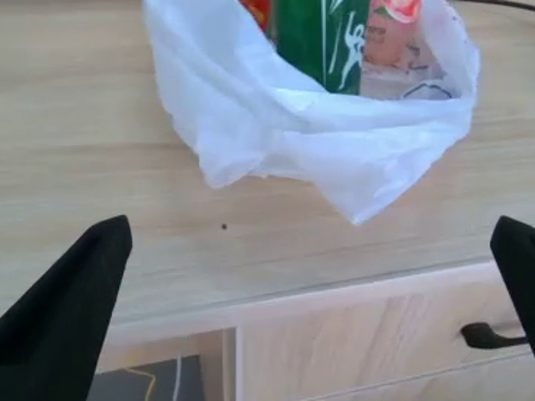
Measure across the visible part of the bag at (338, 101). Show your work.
Actual span ≈ 18.0 cm
Edge pixels: (162, 100), (475, 102)
Span in pixels = √((475 - 162)² + (102 - 100)²) = 313 px
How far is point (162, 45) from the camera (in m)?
0.272
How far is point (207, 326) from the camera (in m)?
0.250
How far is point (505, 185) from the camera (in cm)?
32.3
